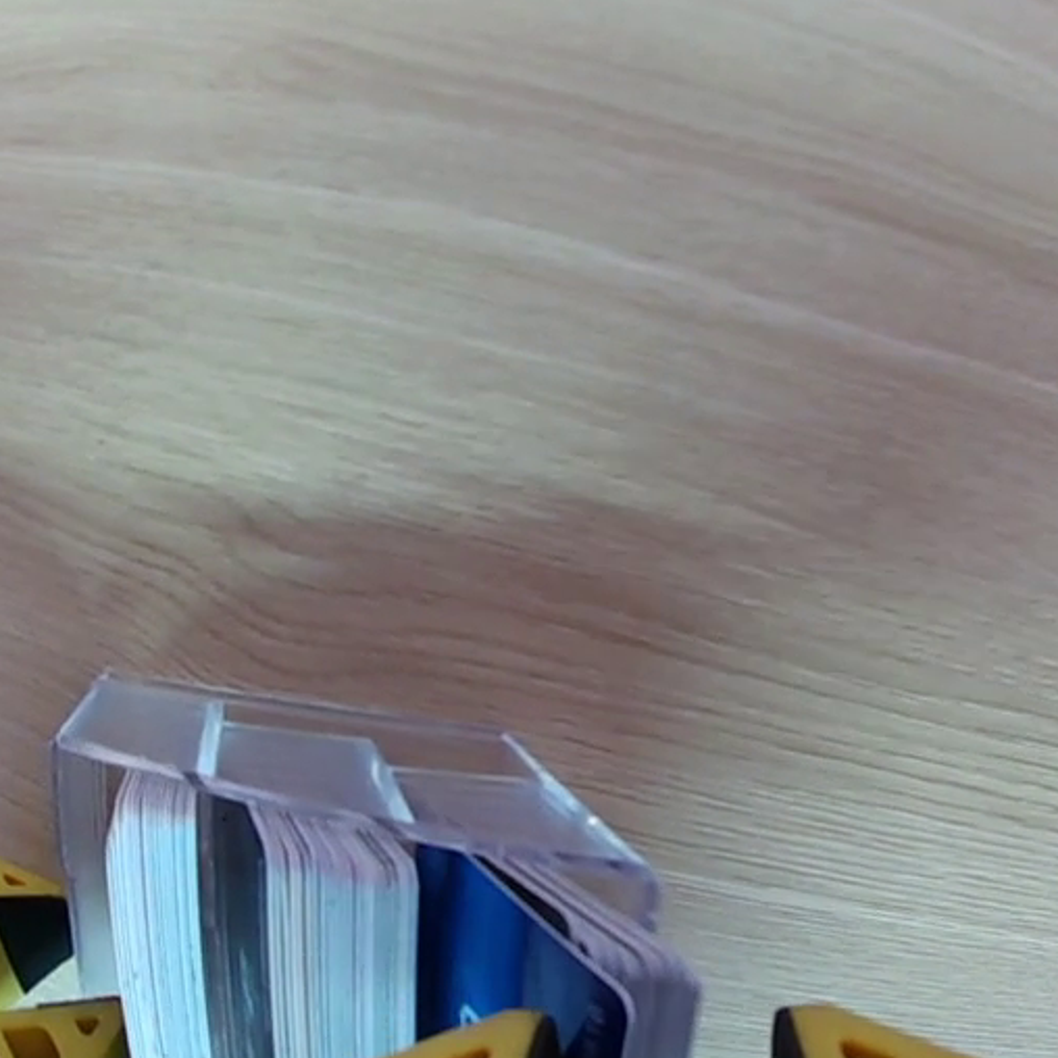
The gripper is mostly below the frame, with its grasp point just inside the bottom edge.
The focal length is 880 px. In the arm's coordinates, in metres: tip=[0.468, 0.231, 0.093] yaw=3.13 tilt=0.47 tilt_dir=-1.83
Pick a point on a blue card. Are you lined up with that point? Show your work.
Blue card: pixel (496, 952)
Spot straight below the gripper: (675, 1047)
Error right in the image ≈ -0.021 m
Error up in the image ≈ 0.005 m
Image right, in the arm's axes = (cos(yaw), sin(yaw)) = (cos(3.13), sin(3.13)) = (-1.000, 0.012)
Image up, in the arm's axes = (-sin(yaw), cos(yaw)) = (-0.012, -1.000)
Move = error right × image right + error up × image up = -0.021 × (-1.000, 0.012) + 0.005 × (-0.012, -1.000) = (0.021, -0.005) m
Goal = tip + move = (0.468, 0.231) + (0.021, -0.005) = (0.489, 0.226) m
Length of the move = √(0.021² + (-0.005)²) = 0.022 m
Lined up (within 0.02 m)? 0.022 ≥ 0.02, so no
